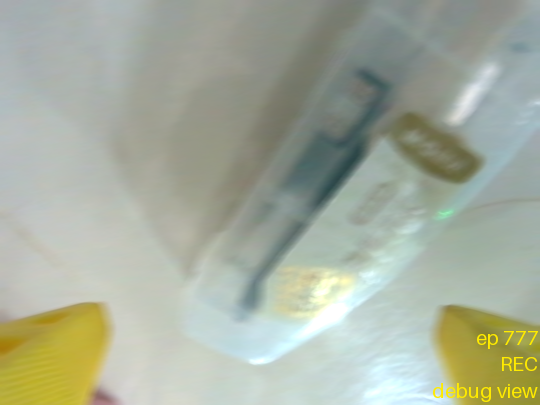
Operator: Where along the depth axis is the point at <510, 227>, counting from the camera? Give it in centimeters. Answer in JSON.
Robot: {"estimate_cm": 9.4}
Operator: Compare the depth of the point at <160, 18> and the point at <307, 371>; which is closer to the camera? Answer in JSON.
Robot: {"estimate": "point at <160, 18>"}
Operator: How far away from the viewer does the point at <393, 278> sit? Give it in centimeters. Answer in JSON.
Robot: {"estimate_cm": 11.0}
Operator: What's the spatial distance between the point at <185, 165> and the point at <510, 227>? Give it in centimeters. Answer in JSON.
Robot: {"estimate_cm": 9.7}
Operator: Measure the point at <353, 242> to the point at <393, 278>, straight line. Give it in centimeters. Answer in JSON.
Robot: {"estimate_cm": 3.6}
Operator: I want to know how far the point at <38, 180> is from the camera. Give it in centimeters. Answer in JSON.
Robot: {"estimate_cm": 11.3}
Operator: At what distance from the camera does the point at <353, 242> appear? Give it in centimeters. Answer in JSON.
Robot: {"estimate_cm": 8.4}
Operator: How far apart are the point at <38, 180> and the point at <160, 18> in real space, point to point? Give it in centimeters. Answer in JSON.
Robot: {"estimate_cm": 7.3}
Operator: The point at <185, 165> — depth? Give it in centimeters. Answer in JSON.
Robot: {"estimate_cm": 10.1}
